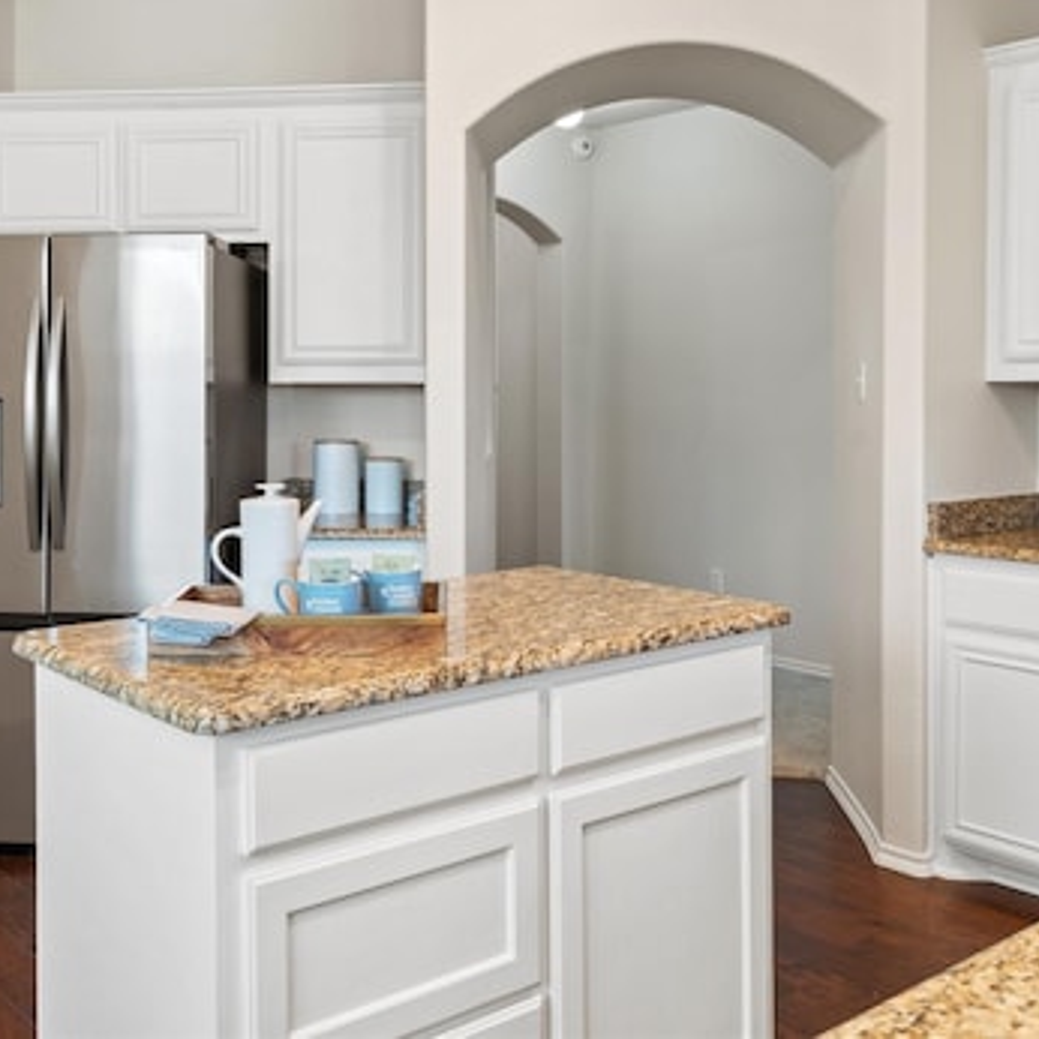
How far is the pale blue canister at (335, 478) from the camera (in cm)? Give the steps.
Edges: (338, 438), (338, 528)
Actual size ≈ 30.2 cm
Size in the image = 528 - 438 = 90 px
Focal length ≈ 1270 px
Depth = focal length × actual size / size in the image = 1270 × 30.2 / 90 = 426.2 cm
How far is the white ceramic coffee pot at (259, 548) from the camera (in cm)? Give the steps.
Edges: (262, 483), (262, 613)
Actual size ≈ 22.1 cm
Size in the image = 613 - 483 = 130 px
Depth = focal length × actual size / size in the image = 1270 × 22.1 / 130 = 215.9 cm
